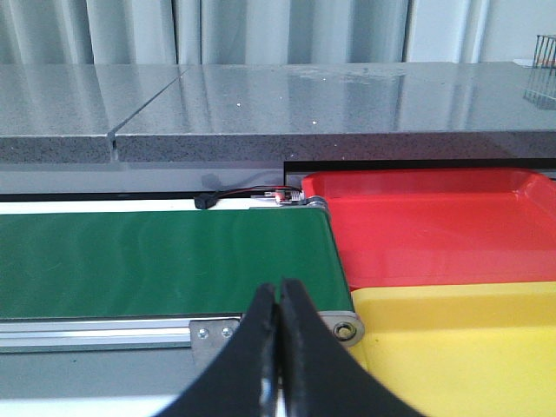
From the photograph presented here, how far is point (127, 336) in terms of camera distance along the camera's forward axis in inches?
11.19

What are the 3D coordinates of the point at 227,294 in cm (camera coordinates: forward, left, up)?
(30.1, 3.4, -6.8)

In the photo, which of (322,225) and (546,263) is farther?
(546,263)

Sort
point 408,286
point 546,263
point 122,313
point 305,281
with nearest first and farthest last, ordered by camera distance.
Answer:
1. point 122,313
2. point 305,281
3. point 408,286
4. point 546,263

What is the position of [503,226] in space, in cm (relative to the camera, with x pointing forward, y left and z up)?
(51.8, -27.4, -3.3)

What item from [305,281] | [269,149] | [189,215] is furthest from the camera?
[269,149]

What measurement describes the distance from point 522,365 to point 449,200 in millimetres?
288

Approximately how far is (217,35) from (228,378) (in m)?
1.154

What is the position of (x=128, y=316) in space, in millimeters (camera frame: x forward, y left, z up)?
(283, 97, -78)

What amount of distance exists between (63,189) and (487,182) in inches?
23.04

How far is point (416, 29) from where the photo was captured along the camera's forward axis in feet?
3.672

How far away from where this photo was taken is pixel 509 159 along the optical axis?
1.931 ft

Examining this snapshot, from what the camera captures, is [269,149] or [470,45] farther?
[470,45]

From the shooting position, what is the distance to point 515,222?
525 millimetres

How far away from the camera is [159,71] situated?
39.47 inches

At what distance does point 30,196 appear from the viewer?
60.2 centimetres

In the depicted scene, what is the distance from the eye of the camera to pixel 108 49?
1131 mm

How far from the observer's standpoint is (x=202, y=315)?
0.283m

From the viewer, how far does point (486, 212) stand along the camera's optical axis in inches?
21.66

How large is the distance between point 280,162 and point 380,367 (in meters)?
0.318

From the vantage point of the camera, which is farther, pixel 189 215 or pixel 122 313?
pixel 189 215

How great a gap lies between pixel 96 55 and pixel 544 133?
103.1 cm

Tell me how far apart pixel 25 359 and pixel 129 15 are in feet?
3.354
